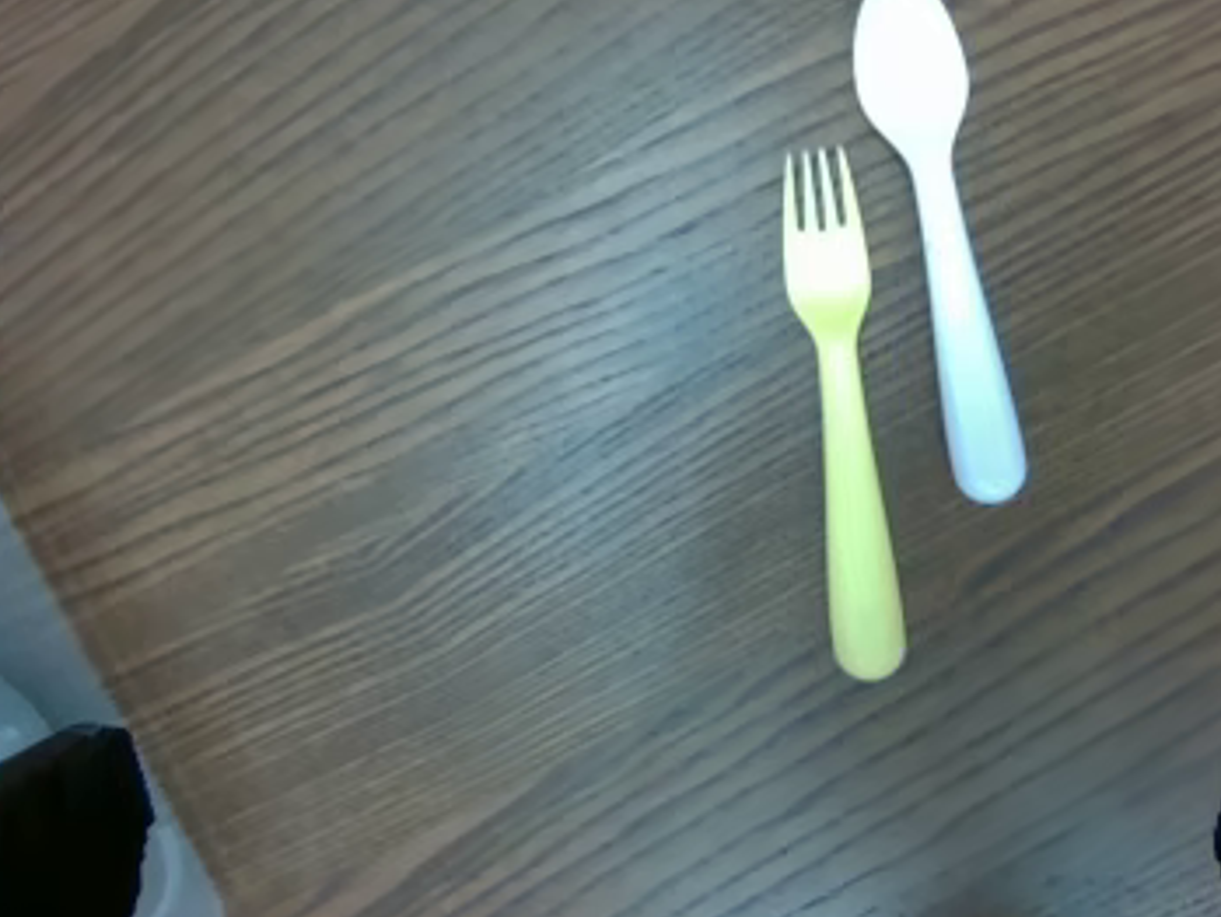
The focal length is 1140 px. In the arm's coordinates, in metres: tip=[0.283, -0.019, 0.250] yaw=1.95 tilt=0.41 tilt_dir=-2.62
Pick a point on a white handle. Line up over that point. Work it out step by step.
White handle: at (974, 379)
Spot straight below the gripper: (722, 472)
Gap right in the image: about 0.076 m
Gap up in the image: about 0.030 m
Image right, in the arm's axes = (cos(yaw), sin(yaw)) = (cos(1.95), sin(1.95)) = (-0.370, 0.929)
Image up, in the arm's axes = (-sin(yaw), cos(yaw)) = (-0.929, -0.370)
Move = gap right * image right + gap up * image up = 0.076 * (-0.370, 0.929) + 0.030 * (-0.929, -0.370) = (-0.056, 0.060) m
New position = tip + move = (0.283, -0.019) + (-0.056, 0.060) = (0.227, 0.041) m
Distance to move = sqrt((-0.056)^2 + 0.060^2) = 0.082 m
Already lined up (within 0.02 m)? 0.082 >= 0.02, so no
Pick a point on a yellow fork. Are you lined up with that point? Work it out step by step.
Yellow fork: at (827, 253)
Spot straight below the gripper: (722, 472)
Gap right in the image: about 0.031 m
Gap up in the image: about 0.068 m
Image right, in the arm's axes = (cos(yaw), sin(yaw)) = (cos(1.95), sin(1.95)) = (-0.370, 0.929)
Image up, in the arm's axes = (-sin(yaw), cos(yaw)) = (-0.929, -0.370)
Move = gap right * image right + gap up * image up = 0.031 * (-0.370, 0.929) + 0.068 * (-0.929, -0.370) = (-0.075, 0.004) m
New position = tip + move = (0.283, -0.019) + (-0.075, 0.004) = (0.208, -0.015) m
Distance to move = sqrt((-0.075)^2 + 0.004^2) = 0.075 m
Lined up (within 0.02 m)? 0.075 >= 0.02, so no
